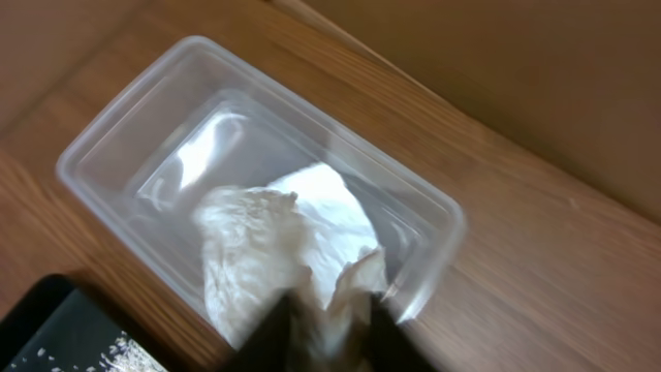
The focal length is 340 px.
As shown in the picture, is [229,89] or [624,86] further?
[229,89]

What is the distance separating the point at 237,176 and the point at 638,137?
1.280 ft

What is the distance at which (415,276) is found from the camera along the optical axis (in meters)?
0.352

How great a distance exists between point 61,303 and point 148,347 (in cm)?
11.1

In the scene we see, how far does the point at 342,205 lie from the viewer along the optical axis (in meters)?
0.360

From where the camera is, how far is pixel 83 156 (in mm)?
308

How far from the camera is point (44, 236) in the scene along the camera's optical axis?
38.8cm

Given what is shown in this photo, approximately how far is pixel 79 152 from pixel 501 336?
1.442ft

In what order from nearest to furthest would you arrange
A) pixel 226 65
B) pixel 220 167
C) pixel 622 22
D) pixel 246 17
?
pixel 622 22 < pixel 226 65 < pixel 220 167 < pixel 246 17

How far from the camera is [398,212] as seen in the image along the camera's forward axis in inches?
14.66

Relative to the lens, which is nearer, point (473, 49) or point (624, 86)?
point (624, 86)

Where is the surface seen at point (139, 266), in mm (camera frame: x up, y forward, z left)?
(-88, 373, 215)

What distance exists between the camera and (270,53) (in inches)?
18.09

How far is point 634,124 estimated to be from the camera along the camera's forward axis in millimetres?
270

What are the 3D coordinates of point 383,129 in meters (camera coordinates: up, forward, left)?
(0.070, 0.411, -0.063)

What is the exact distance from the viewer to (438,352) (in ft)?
1.075
